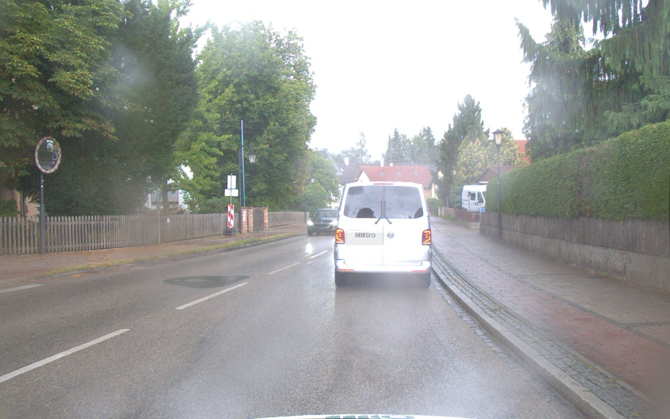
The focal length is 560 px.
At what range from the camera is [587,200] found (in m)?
12.3

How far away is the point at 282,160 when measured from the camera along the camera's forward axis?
40.2m

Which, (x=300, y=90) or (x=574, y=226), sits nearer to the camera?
(x=574, y=226)

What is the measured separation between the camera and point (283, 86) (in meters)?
39.9

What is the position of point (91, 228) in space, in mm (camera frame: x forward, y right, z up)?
(17416, -7682, -658)

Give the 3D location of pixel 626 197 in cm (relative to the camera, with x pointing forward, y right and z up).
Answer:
(1038, 526, 16)

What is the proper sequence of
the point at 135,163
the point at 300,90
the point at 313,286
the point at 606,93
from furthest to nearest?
the point at 300,90, the point at 135,163, the point at 606,93, the point at 313,286

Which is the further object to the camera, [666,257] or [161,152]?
[161,152]

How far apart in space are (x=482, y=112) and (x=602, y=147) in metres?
42.8

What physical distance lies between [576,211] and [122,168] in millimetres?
13322

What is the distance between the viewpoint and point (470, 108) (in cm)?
5296

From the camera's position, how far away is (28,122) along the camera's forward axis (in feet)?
50.2

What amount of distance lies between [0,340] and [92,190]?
1145 cm

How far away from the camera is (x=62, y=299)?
357 inches

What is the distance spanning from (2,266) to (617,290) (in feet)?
42.9

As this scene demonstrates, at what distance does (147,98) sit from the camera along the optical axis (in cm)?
1770

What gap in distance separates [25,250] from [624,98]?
16.1m

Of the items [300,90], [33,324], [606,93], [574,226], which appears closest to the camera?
[33,324]

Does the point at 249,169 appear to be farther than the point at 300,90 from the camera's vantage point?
No

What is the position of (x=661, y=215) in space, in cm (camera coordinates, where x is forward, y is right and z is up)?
(923, 525, -14)

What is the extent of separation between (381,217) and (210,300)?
10.7ft

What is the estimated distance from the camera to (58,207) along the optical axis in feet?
56.0

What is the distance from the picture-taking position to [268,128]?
35466 mm
